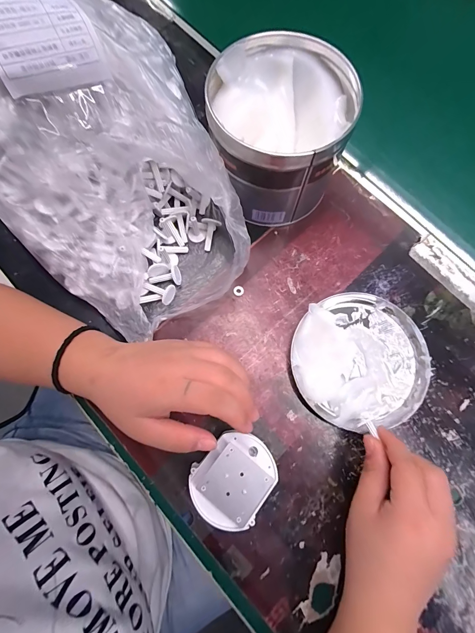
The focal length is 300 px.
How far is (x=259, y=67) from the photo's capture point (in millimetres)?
275

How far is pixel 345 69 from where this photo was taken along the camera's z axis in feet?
0.83

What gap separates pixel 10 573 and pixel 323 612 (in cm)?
23.6

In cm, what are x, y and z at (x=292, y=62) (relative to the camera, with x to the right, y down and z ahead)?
(5.0, -23.1, 26.9)

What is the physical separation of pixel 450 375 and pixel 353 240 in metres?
0.17

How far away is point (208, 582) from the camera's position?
0.40 meters

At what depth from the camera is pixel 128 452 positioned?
10.60 inches

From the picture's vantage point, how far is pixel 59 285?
0.963 feet

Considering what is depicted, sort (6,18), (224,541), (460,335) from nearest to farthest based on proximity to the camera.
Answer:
(6,18) → (224,541) → (460,335)

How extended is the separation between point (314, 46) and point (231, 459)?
1.168 feet

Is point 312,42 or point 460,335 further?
point 460,335

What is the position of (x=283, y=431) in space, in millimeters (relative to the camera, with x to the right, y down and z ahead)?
(43, 108, 276)

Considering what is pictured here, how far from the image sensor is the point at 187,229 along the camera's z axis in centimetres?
31.4

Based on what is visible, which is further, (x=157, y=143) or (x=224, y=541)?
(x=224, y=541)

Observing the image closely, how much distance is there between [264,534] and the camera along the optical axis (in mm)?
254

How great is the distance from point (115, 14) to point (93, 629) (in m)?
0.48

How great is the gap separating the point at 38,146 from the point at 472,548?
495mm

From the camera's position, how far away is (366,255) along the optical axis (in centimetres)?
31.9

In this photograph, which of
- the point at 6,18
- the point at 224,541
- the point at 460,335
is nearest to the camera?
the point at 6,18

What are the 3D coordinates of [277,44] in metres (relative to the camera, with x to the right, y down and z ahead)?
(0.035, -0.242, 0.262)

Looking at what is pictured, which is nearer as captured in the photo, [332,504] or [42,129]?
[42,129]

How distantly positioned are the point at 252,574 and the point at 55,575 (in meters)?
0.15

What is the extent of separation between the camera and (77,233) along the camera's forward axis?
27.7 cm
